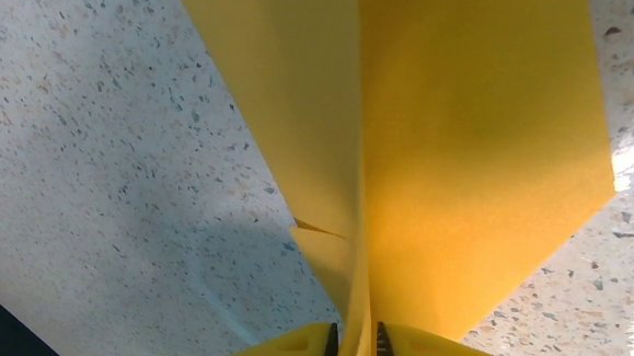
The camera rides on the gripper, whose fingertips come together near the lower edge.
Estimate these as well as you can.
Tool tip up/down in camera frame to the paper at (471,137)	up
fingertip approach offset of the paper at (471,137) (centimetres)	2.6
